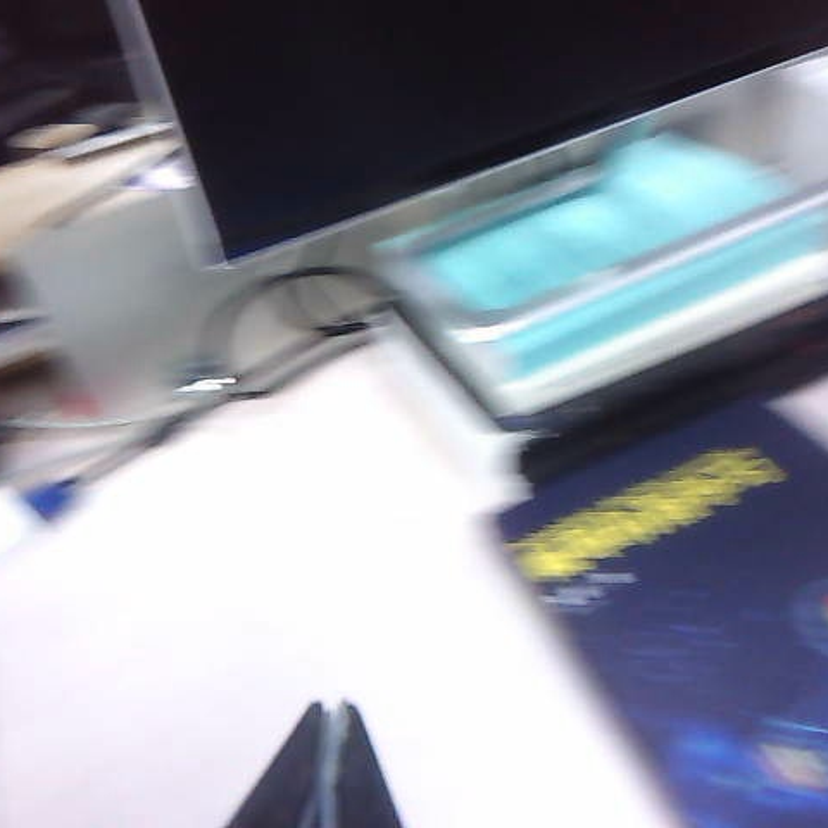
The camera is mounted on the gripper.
Check the distance from my fingertips to the book @ [744, 590]. (in cm)
Answer: 35.5 cm.
